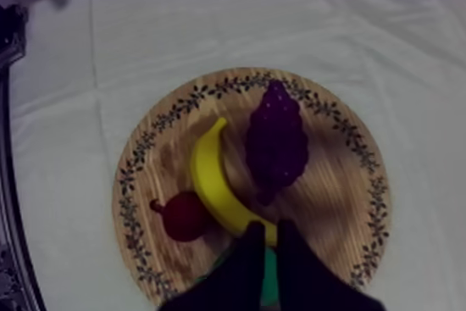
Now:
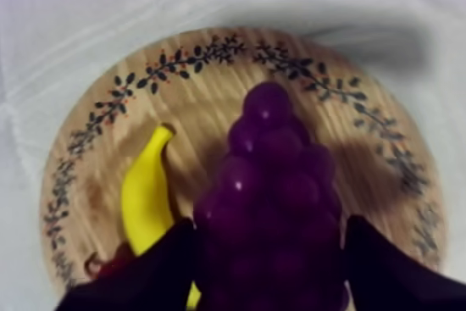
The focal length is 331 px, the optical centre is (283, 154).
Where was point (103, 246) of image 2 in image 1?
[164, 194]
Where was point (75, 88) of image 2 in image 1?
[160, 90]
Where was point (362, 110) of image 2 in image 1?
[337, 120]
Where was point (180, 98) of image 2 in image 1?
[235, 104]
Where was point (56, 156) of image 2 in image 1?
[142, 129]
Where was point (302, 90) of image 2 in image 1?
[305, 106]
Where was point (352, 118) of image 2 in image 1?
[332, 124]
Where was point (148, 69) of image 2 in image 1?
[216, 85]
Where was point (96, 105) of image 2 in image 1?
[178, 100]
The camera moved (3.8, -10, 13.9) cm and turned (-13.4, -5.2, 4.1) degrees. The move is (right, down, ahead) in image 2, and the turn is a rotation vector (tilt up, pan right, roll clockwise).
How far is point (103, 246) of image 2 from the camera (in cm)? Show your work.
Match in image 1: (164, 194)
Lens distortion: too large to triangulate
Estimated depth ~ 21.3 cm
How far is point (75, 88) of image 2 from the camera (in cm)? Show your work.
Match in image 1: (160, 90)
Lens distortion: too large to triangulate
Estimated depth ~ 21.1 cm
